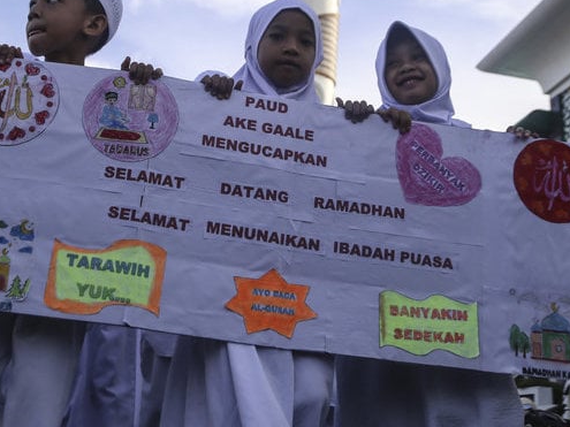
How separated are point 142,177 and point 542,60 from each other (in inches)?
603

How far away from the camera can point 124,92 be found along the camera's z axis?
2.38 meters

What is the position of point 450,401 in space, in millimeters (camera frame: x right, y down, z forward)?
(463, 525, 2545)

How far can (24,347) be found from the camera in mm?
2226

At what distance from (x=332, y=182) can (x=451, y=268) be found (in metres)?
0.41

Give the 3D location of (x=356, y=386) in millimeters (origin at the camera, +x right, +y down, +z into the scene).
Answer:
(213, 520, 2718)

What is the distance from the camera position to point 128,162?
2.33 meters

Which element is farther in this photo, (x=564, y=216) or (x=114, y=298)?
(x=564, y=216)

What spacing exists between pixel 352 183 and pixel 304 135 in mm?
191

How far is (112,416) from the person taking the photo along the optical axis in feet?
9.52

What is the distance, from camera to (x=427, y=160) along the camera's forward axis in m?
2.58

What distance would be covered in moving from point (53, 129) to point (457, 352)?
1235 mm

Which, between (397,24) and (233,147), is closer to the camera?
(233,147)

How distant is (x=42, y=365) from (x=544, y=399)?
8.21 meters

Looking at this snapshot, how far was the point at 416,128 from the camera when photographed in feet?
8.52

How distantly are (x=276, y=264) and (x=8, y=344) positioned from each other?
2.42 ft

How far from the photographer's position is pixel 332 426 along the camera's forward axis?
2.99 m

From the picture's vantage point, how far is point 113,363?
9.63 feet

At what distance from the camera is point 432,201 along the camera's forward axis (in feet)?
8.35

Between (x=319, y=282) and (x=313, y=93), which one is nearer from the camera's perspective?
(x=319, y=282)

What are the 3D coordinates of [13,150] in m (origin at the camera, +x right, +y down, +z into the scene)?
(-0.72, -0.17, 2.28)
